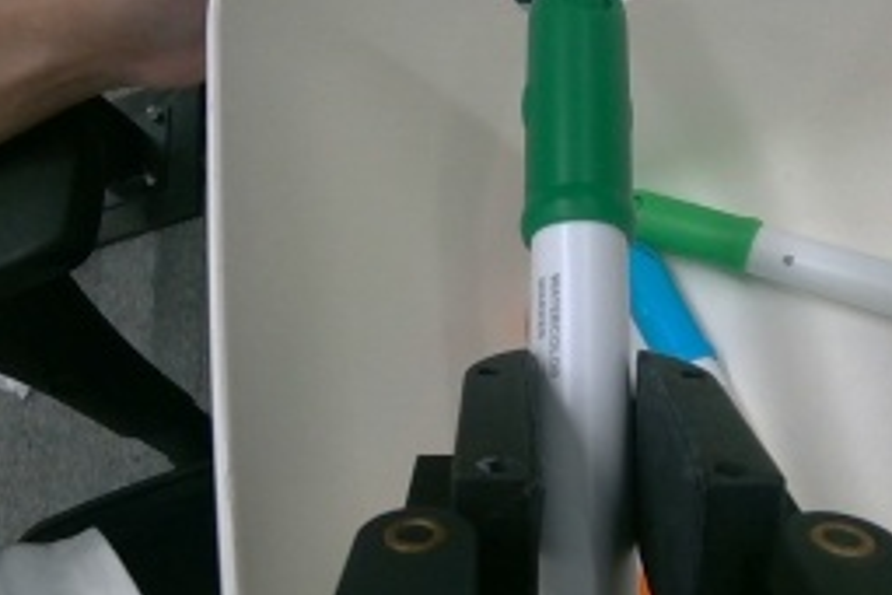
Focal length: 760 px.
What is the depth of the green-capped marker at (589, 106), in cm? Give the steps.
Physical size ≈ 1.7 cm
Edges: (522, 106), (631, 106)
Apparent size = 631 - 522 = 109 px
Depth = focal length × physical size / apparent size = 760 × 1.7 / 109 = 11.9 cm
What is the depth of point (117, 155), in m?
1.24
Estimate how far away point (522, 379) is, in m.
0.09
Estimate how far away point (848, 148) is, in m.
0.23
